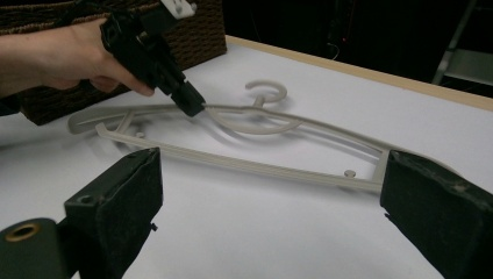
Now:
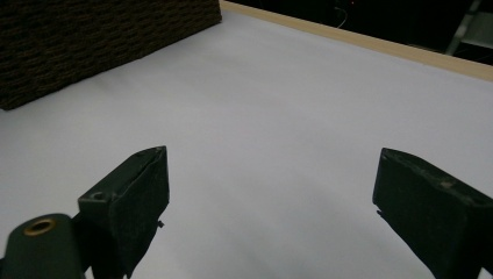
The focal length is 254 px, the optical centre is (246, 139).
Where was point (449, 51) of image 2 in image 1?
[435, 82]
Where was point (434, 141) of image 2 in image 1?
[410, 149]
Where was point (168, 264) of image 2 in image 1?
[186, 245]
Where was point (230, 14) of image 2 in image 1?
[234, 46]
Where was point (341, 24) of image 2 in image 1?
[335, 57]
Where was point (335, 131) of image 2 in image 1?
[327, 142]
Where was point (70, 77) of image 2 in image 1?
[94, 96]
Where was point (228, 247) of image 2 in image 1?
[237, 231]
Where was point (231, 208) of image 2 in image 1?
[240, 202]
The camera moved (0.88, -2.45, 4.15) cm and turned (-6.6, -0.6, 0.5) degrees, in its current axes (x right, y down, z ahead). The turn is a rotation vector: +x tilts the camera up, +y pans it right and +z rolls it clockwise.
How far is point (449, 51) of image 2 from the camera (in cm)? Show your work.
In image 1: (435, 82)
Lens distortion: small
Corrected for the turn = (435, 82) rotated by (6.6, 0.6, -0.5) degrees = (445, 48)
Disparity in x = 445 - 449 = -4 px, too small to triangulate
Estimated depth: about 136.1 cm
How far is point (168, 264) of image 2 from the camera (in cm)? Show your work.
In image 1: (186, 245)
Lens distortion: small
Corrected for the turn = (186, 245) rotated by (6.6, 0.6, -0.5) degrees = (192, 212)
Disparity in y = 212 - 264 = -52 px
Pixels from centre = 212 - 139 = 73 px
Depth = (focal length * move down - pixels from centre * move ahead) / disparity = (254 * (-2.45) - 73 * 4.15) / (-52) = (-622.3 - 302.95) / (-52) = -925.25 / (-52) = 17.8 cm
